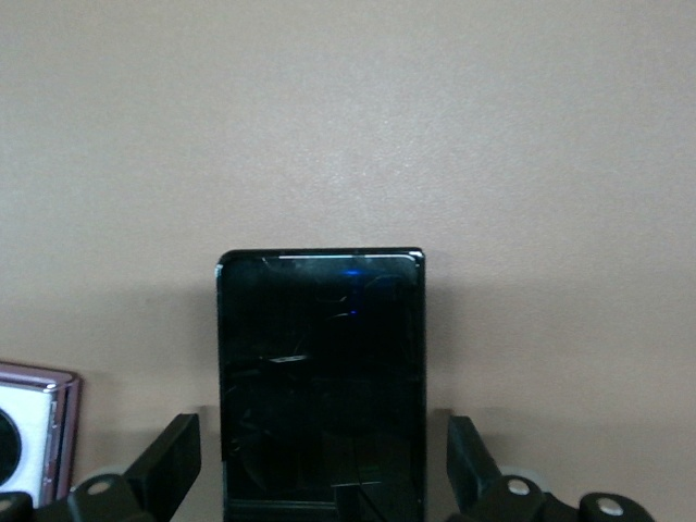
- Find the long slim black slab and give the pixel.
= column 322, row 369
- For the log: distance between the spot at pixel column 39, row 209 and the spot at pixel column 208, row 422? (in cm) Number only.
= 9.9
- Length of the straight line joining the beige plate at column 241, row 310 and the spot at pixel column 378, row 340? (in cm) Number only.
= Can't see any beige plate
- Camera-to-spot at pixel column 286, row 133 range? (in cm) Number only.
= 14.9
